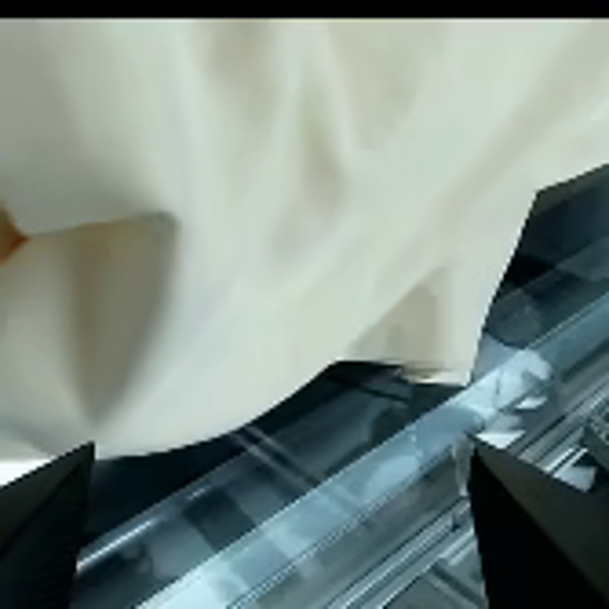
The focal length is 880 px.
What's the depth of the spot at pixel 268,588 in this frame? 40.8 cm, roughly.
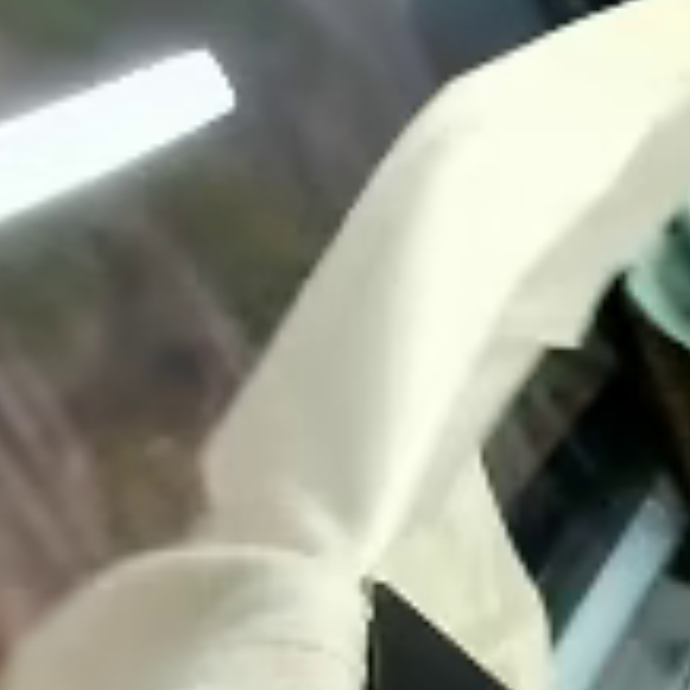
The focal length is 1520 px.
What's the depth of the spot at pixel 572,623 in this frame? 86.9 cm, roughly.
